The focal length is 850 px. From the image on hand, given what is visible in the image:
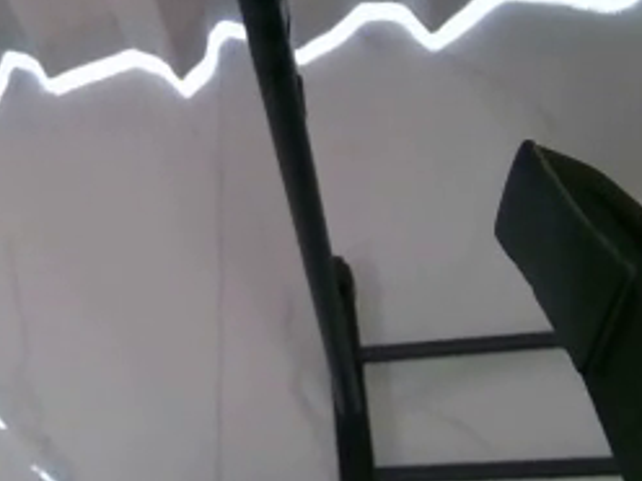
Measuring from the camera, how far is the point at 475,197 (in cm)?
109.0

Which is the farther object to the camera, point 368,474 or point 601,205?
point 368,474

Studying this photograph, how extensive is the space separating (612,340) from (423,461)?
2.468 ft

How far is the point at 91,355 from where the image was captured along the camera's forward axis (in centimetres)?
100.7

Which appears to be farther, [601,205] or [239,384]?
[239,384]

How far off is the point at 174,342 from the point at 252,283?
4.73 inches

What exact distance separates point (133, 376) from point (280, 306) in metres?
0.195

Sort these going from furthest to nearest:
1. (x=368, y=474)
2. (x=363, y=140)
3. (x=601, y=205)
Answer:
(x=363, y=140)
(x=368, y=474)
(x=601, y=205)

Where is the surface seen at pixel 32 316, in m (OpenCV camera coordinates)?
(-0.369, 0.102, 1.037)

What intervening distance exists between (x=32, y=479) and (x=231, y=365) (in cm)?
26.6

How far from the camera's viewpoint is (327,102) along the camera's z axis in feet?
3.772

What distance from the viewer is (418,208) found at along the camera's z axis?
1.089m

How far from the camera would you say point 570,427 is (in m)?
0.945

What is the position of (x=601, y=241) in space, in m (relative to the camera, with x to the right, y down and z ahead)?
(0.061, 0.000, 0.212)

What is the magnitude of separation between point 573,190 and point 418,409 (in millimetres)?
761

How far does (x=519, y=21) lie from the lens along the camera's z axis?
1.175 m

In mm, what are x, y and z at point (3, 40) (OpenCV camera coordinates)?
(-460, -293, 1154)

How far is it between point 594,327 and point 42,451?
0.863 metres

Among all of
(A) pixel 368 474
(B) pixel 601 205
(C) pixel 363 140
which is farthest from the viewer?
(C) pixel 363 140

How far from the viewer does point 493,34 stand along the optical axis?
1.163 meters

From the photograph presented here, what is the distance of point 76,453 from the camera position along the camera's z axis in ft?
3.114

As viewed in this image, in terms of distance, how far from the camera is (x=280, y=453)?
0.936 meters

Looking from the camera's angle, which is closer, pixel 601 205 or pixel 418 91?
pixel 601 205
